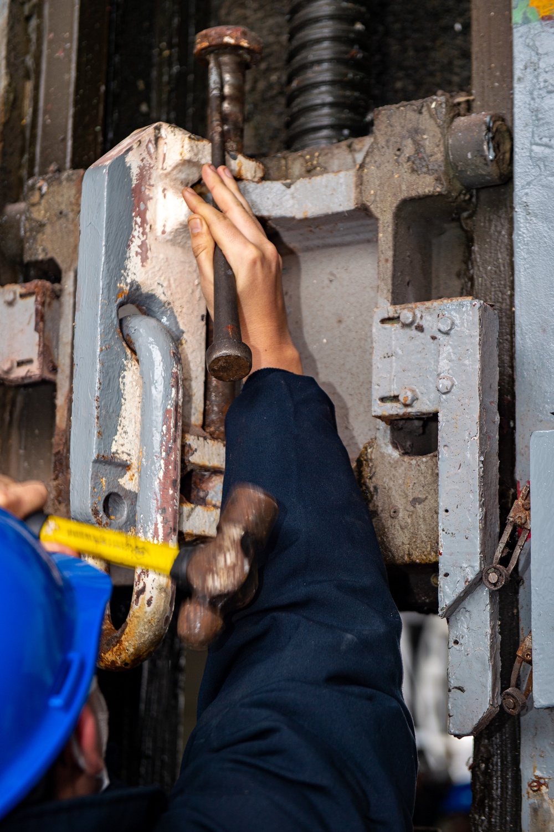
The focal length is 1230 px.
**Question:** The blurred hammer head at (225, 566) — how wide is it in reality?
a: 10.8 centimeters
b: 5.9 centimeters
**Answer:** b

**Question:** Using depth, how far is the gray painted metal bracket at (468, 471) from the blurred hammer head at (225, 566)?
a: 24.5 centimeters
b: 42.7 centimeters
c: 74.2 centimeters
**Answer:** a

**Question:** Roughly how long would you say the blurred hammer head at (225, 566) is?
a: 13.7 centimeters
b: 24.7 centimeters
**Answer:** a

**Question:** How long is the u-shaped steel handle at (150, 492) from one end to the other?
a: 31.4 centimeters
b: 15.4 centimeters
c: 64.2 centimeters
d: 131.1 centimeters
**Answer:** a

